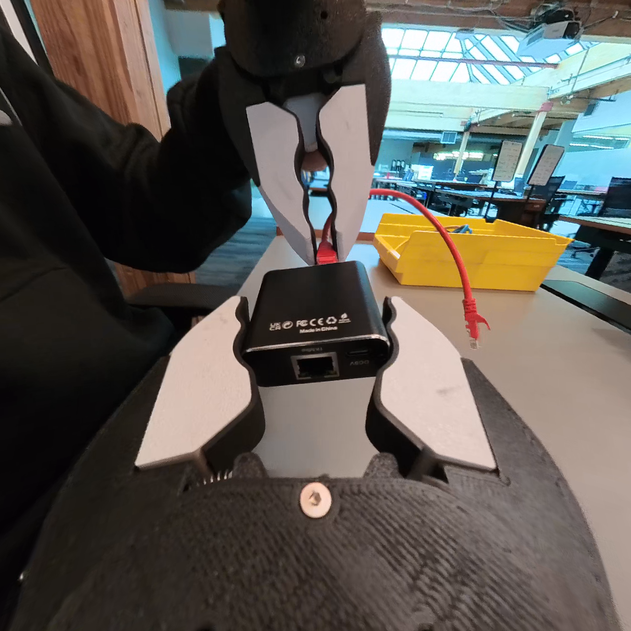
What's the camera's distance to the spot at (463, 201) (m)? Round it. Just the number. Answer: 3.28
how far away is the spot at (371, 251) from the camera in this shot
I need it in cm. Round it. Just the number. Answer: 71
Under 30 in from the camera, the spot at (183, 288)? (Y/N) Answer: Y
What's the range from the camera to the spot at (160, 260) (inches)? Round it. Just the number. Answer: 14
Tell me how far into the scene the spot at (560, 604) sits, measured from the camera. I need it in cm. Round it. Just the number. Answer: 4
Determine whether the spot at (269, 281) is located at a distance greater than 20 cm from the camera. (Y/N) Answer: N
